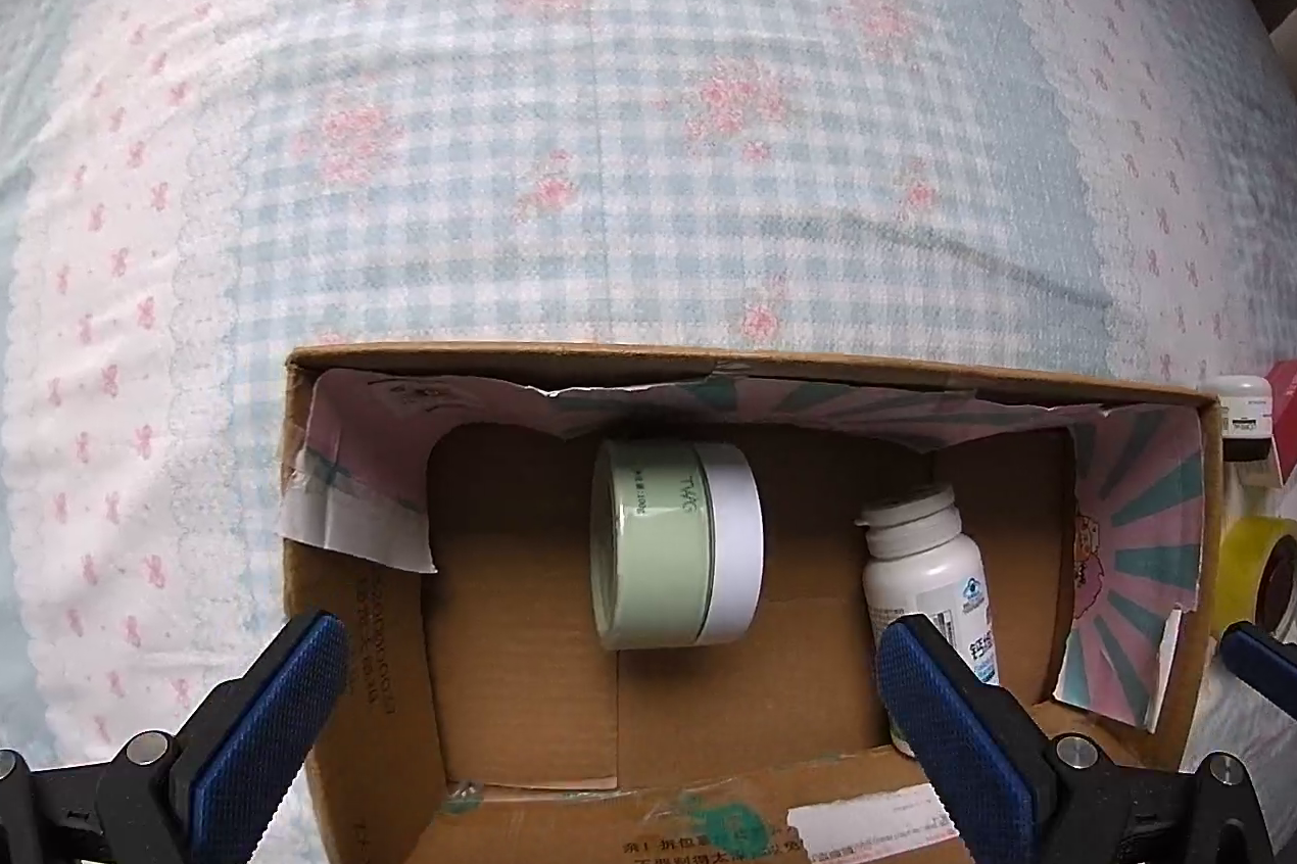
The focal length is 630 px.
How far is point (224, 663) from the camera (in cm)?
23.0
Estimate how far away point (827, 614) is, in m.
0.240
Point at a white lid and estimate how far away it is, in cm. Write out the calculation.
Position in the image: (730, 488)
Opposite edges: (728, 444), (729, 639)
Size in pixels = sqrt((729 - 728)^2 + (639 - 444)^2) = 195 px
True size ≈ 6.1 cm
Depth = focal length * true size / size in pixels = 630 * 6.1 / 195 = 19.7 cm
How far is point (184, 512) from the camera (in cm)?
23.0
